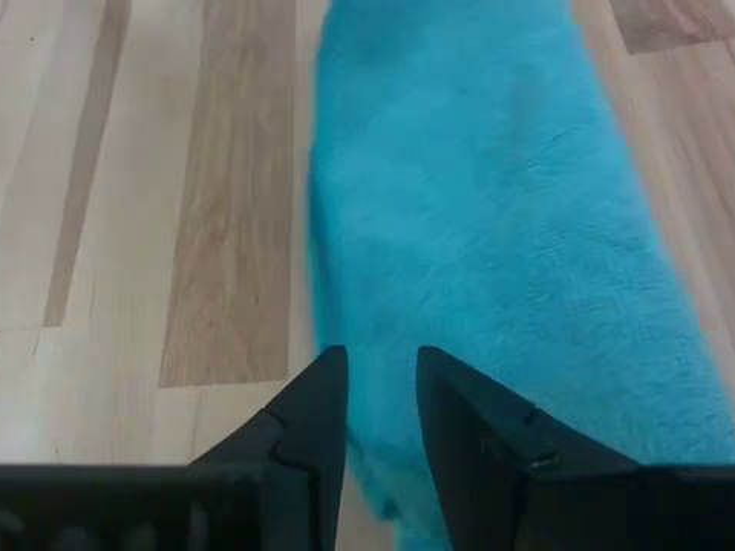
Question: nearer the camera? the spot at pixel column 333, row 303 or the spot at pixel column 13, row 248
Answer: The spot at pixel column 333, row 303

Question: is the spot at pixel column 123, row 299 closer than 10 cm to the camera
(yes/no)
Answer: No

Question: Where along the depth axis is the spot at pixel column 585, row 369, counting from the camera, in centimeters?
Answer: Approximately 14.5 cm

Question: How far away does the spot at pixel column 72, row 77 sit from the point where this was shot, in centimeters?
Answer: Approximately 23.4 cm

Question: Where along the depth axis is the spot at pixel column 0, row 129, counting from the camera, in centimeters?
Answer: Approximately 22.7 cm

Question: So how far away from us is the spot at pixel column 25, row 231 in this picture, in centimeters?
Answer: Approximately 19.9 cm

